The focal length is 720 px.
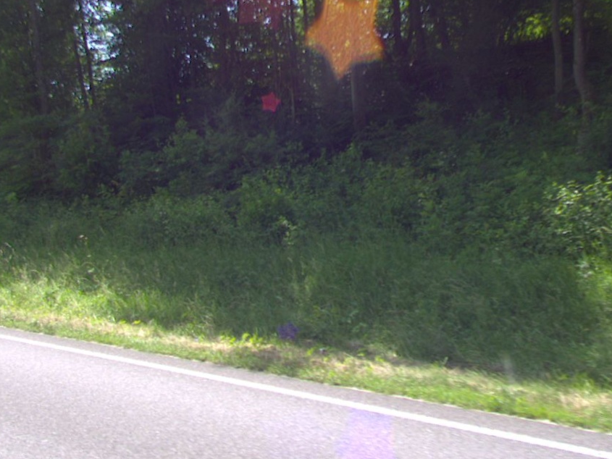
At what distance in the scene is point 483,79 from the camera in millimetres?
24011

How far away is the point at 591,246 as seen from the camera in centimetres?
1090

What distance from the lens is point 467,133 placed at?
21.0m

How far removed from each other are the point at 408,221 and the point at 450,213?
3.23ft

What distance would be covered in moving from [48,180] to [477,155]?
1609 cm

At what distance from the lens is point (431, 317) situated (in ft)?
33.7

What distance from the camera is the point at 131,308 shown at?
37.5 ft

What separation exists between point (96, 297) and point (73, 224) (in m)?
9.85

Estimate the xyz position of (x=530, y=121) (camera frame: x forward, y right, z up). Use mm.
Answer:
(21774, 6651, 3116)

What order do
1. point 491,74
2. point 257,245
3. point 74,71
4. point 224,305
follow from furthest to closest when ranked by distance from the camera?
1. point 74,71
2. point 491,74
3. point 257,245
4. point 224,305

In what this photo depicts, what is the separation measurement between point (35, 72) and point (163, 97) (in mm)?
5882

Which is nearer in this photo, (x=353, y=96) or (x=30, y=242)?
(x=30, y=242)

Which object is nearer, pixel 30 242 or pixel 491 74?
pixel 30 242

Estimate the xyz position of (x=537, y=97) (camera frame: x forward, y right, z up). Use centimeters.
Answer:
(2508, 790, 443)

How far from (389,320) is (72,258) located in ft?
30.5

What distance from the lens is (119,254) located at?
1696 centimetres

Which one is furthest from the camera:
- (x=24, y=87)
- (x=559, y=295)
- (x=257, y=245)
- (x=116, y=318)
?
(x=24, y=87)

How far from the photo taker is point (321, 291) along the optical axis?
11926mm

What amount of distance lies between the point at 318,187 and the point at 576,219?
7.23 metres

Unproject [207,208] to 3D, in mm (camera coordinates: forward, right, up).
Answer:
(16716, -2307, 481)

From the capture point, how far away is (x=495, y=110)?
72.7ft

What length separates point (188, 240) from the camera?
639 inches

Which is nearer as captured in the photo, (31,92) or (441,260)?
(441,260)
